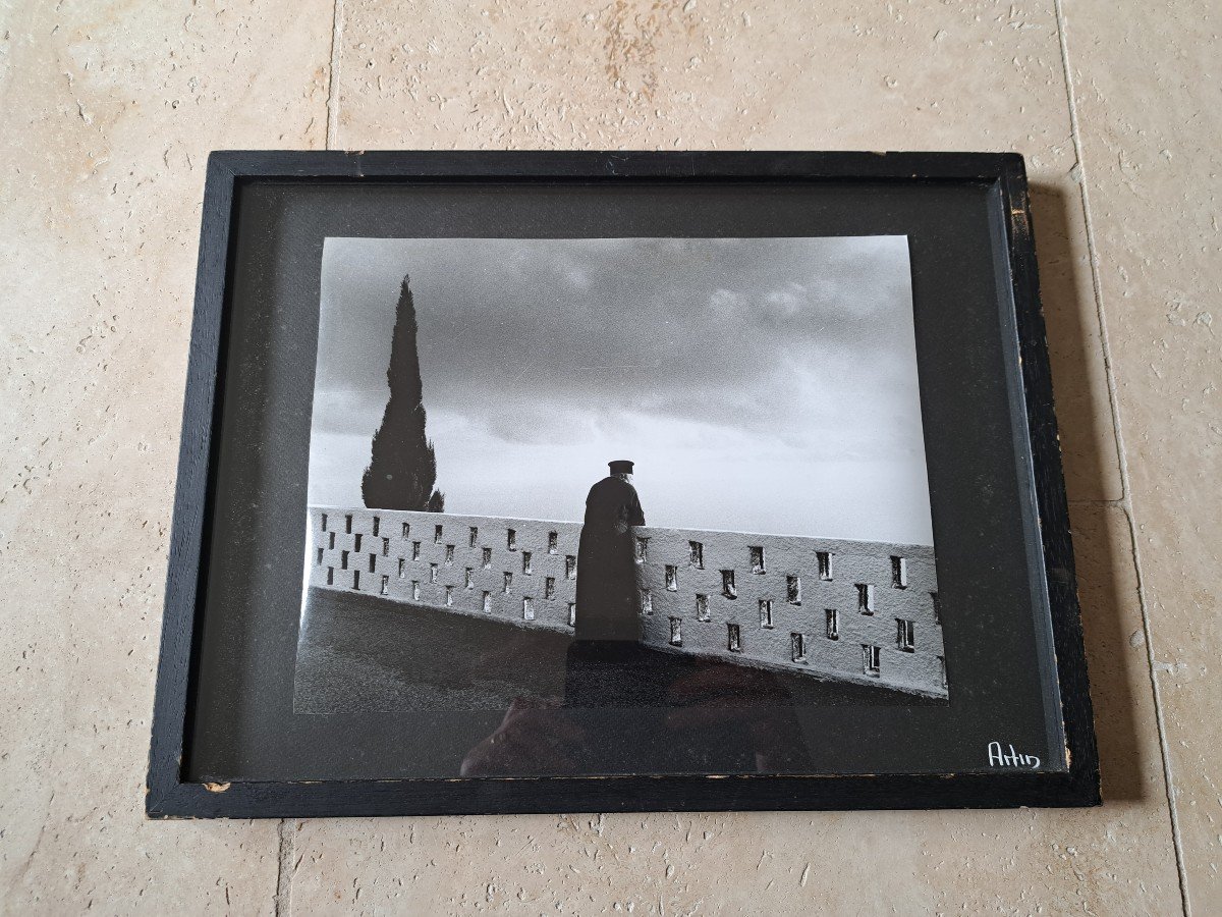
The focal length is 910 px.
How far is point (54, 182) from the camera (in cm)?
48.5
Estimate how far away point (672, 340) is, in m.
0.451
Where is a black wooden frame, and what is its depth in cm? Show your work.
Position in the image: (607, 790)
Opposite edges: (175, 519), (1062, 526)
Size in pixels = √((1062 - 175)² + (526 - 519)²) = 887 px
Actual size ≈ 42.4 cm
Distance from the camera = focal length × actual size / size in pixels = 910 × 42.4 / 887 = 43.5 cm
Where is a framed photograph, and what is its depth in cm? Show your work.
Position in the image: (616, 490)
Opposite edges: (183, 490), (1063, 490)
Size in pixels = 1063 - 183 = 880 px
Actual size ≈ 42.4 cm
Distance from the camera = focal length × actual size / size in pixels = 910 × 42.4 / 880 = 43.8 cm
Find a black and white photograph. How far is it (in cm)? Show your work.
Position in the image: (617, 481)
Opposite edges: (310, 481), (925, 476)
Size in pixels = √((925 - 310)² + (481 - 476)²) = 615 px
Actual size ≈ 29.7 cm
Distance from the camera = focal length × actual size / size in pixels = 910 × 29.7 / 615 = 43.9 cm
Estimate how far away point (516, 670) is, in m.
0.428
